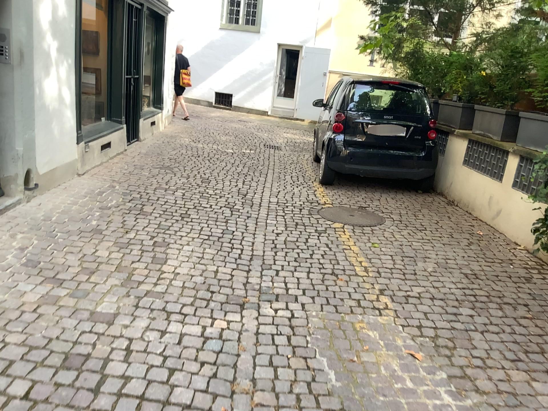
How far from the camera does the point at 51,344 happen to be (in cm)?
220

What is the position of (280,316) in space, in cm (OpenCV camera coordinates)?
(7, 68, 278)

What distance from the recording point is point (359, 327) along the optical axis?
2.73 m

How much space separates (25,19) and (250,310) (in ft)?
9.84

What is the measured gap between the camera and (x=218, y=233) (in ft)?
13.3

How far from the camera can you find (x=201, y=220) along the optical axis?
171 inches

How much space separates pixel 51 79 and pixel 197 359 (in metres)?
3.32

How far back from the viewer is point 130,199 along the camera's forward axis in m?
4.66

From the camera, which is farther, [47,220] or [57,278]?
[47,220]

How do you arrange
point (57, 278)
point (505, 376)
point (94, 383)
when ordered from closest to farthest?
point (94, 383)
point (505, 376)
point (57, 278)

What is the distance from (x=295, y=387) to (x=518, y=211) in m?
3.61

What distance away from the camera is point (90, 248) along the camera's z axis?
11.0 feet

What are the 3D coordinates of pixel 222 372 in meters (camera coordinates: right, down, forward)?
(-0.23, 0.81, 2.20)

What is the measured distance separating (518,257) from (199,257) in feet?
9.53

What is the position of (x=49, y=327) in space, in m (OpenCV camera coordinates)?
(-1.13, 0.63, 2.34)

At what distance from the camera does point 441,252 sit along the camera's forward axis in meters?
4.12

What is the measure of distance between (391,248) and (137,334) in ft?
8.25

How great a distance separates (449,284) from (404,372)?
1.32 metres

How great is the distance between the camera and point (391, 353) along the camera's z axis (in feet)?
8.16

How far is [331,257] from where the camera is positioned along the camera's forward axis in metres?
3.80

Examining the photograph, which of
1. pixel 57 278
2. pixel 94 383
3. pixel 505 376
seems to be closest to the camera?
pixel 94 383

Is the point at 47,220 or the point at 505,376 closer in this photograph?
the point at 505,376

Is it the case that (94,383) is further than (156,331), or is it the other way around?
(156,331)
